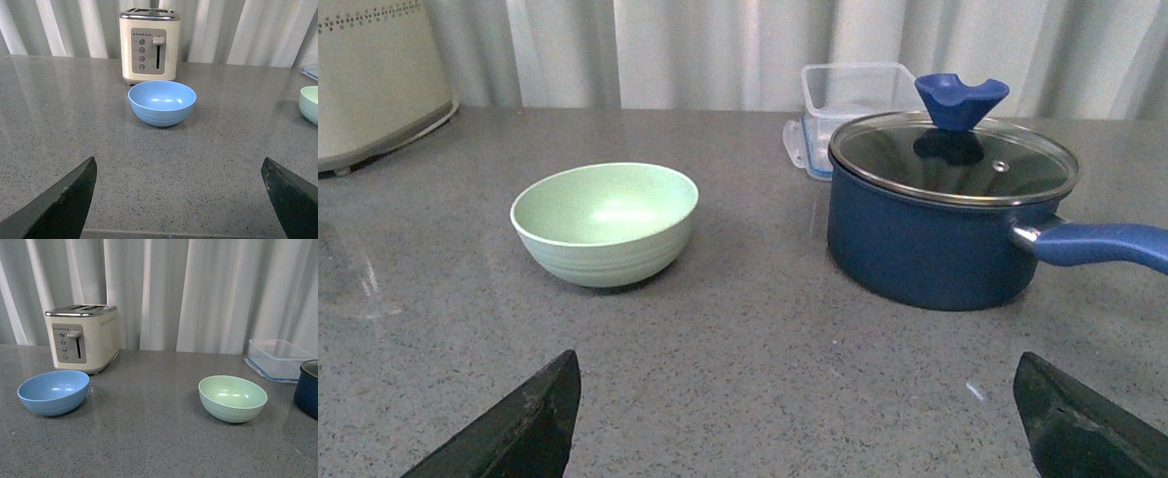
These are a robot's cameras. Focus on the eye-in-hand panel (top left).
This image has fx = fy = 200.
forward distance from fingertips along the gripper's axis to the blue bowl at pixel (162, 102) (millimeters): 339
